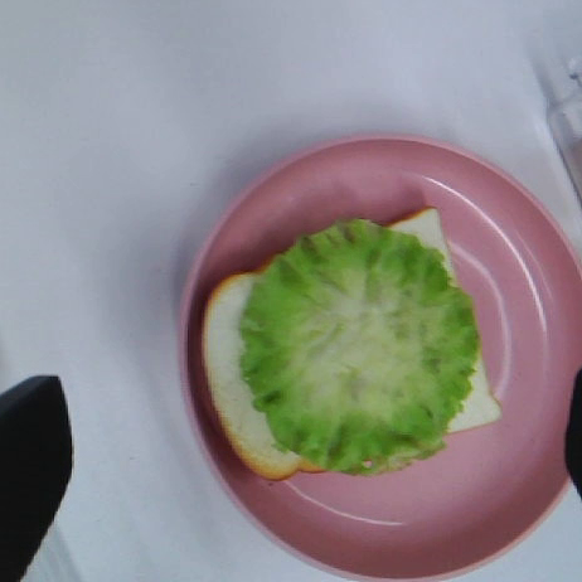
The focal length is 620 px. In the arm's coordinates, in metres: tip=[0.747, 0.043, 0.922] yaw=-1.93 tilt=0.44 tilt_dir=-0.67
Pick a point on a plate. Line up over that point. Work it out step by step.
Plate: at (431, 519)
Going straight down, the gripper lands at: (258, 340)
Gap right in the image ~ 0.089 m
Gap up in the image ~ -0.089 m
Image right, in the arm's axes = (cos(yaw), sin(yaw)) = (cos(-1.93), sin(-1.93)) = (-0.352, -0.936)
Image up, in the arm's axes = (-sin(yaw), cos(yaw)) = (0.936, -0.352)
Move = gap right * image right + gap up * image up = 0.089 * (-0.352, -0.936) + (-0.089) * (0.936, -0.352) = (-0.115, -0.052) m
Target = tip + move = (0.747, 0.043) + (-0.115, -0.052) = (0.632, -0.009) m
Distance to move = sqrt((-0.115)**2 + (-0.052)**2) = 0.126 m
Lined up before moving (within 0.02 m)? 0.126 >= 0.02, so no
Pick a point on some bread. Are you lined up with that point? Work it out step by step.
Bread: at (243, 423)
Going straight down, the gripper lands at: (258, 340)
Gap right in the image ~ -0.005 m
Gap up in the image ~ -0.038 m
Image right, in the arm's axes = (cos(yaw), sin(yaw)) = (cos(-1.93), sin(-1.93)) = (-0.352, -0.936)
Image up, in the arm's axes = (-sin(yaw), cos(yaw)) = (0.936, -0.352)
Move = gap right * image right + gap up * image up = -0.005 * (-0.352, -0.936) + (-0.038) * (0.936, -0.352) = (-0.034, 0.018) m
Target = tip + move = (0.747, 0.043) + (-0.034, 0.018) = (0.713, 0.061) m
Distance to move = sqrt((-0.034)**2 + 0.018**2) = 0.038 m
Lined up (within 0.02 m)? 0.038 >= 0.02, so no
